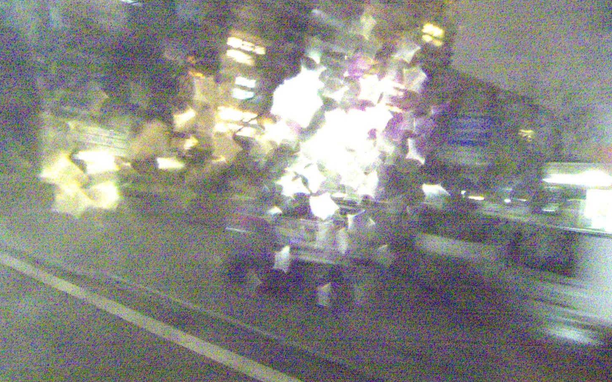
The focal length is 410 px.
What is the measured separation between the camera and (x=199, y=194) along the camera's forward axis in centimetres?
2229

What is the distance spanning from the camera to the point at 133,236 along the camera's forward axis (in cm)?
867

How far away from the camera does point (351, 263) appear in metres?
5.77

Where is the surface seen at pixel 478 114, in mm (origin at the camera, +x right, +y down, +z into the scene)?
(3182, -1360, 7598)

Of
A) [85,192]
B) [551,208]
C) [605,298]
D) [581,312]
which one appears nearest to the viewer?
[605,298]

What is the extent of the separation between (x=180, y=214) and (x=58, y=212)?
10.0ft

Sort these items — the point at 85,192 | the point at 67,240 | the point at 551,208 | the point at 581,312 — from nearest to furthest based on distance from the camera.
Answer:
the point at 581,312 < the point at 67,240 < the point at 85,192 < the point at 551,208

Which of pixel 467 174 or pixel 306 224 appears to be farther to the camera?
pixel 467 174

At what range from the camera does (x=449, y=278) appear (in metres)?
7.84

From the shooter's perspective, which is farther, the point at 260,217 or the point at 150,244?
the point at 150,244

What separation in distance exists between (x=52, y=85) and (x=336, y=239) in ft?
40.6

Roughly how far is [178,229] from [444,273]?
20.3 ft

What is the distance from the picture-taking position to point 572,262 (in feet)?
39.5

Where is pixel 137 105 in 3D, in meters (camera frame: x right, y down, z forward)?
(-10.80, -5.26, 26.77)

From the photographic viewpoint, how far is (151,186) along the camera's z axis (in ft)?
77.6

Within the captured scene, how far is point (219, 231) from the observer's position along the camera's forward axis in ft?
35.5

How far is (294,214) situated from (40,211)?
318 inches

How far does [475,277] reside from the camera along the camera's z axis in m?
8.38

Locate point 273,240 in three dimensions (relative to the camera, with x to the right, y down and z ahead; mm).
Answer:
(-437, 642, 5607)

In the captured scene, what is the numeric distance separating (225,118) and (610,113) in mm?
29735

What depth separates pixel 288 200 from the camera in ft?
18.7

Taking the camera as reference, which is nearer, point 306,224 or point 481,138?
point 306,224

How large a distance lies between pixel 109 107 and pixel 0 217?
24.7 metres
